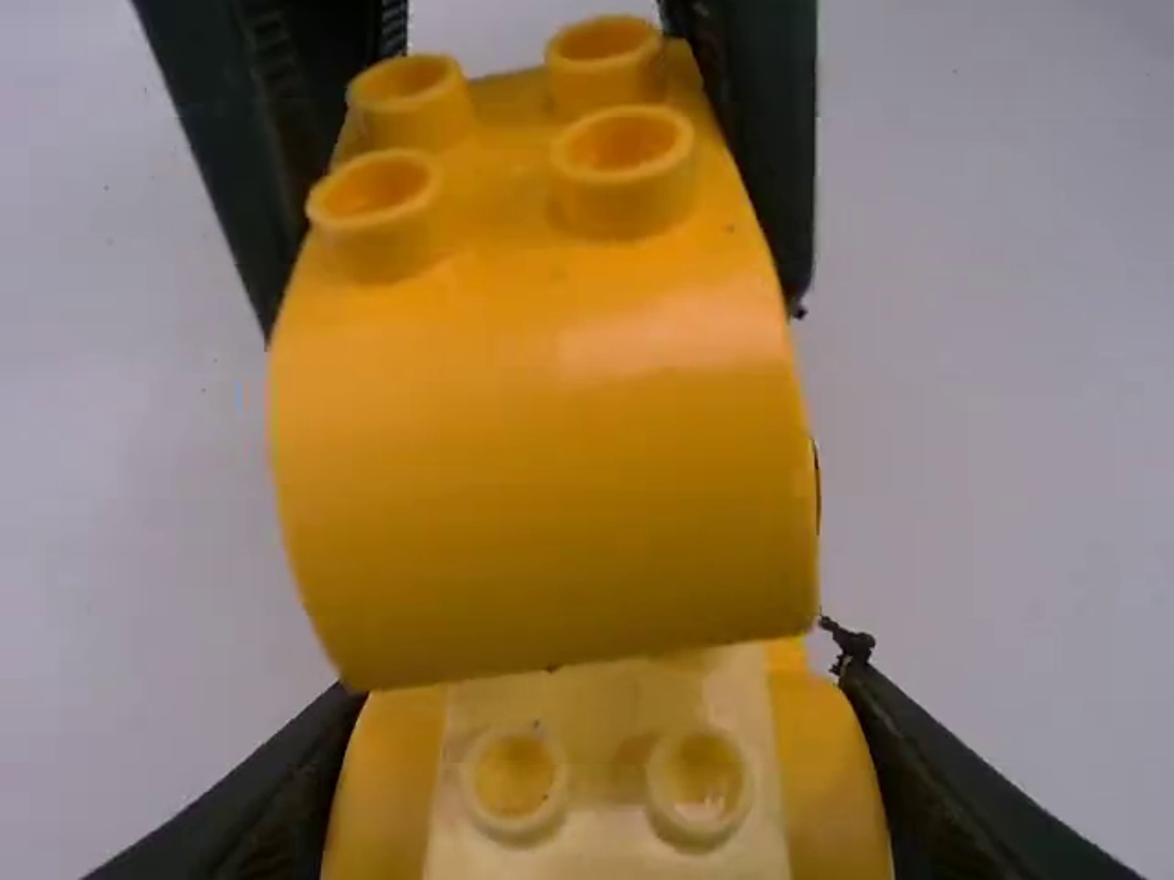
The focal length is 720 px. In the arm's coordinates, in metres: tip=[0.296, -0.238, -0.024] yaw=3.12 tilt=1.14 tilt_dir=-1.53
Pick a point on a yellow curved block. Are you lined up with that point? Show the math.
Yellow curved block: at (540, 440)
Spot straight below the gripper: (606, 706)
Offset right in the image ≈ 0.004 m
Offset up in the image ≈ -0.005 m, ignoring height (the point only appears above the landing spot because of the viewpoint)
Image right, in the arm's axes = (cos(yaw), sin(yaw)) = (cos(3.12), sin(3.12)) = (-1.000, 0.022)
Image up, in the arm's axes = (-sin(yaw), cos(yaw)) = (-0.022, -1.000)
Move = offset right × image right + offset up × image up = 0.004 × (-1.000, 0.022) + (-0.005) × (-0.022, -1.000) = (-0.004, 0.005) m
Goal = tip + move = (0.296, -0.238) + (-0.004, 0.005) = (0.292, -0.233) m
Length of the move = √((-0.004)² + 0.005²) = 0.006 m
Lined up (within 0.02 m)? 0.006 < 0.02, so yes
